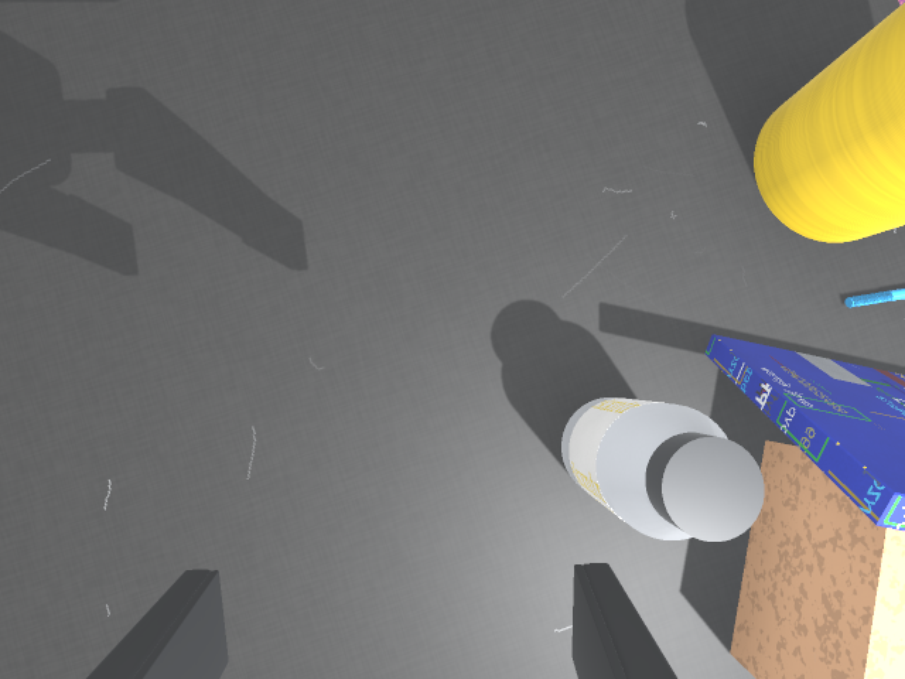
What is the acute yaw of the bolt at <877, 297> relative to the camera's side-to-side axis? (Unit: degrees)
9 degrees
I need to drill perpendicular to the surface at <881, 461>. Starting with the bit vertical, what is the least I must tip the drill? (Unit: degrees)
66 degrees
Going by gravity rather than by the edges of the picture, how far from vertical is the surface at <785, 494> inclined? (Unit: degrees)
0 degrees
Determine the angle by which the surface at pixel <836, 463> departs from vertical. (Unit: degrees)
0 degrees
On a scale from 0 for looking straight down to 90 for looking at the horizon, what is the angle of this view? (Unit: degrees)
4 degrees
